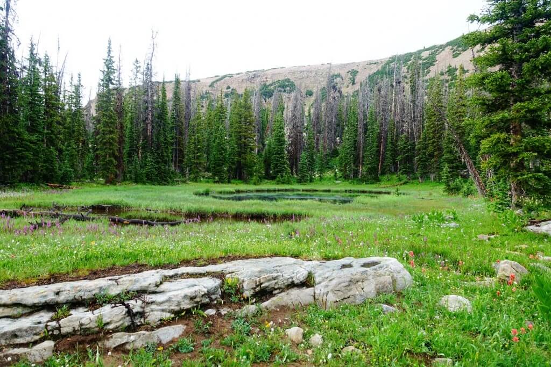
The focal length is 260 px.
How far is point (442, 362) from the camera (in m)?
3.311
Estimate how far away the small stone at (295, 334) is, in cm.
412.9
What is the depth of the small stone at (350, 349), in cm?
369.7
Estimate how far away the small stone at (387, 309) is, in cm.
465.2
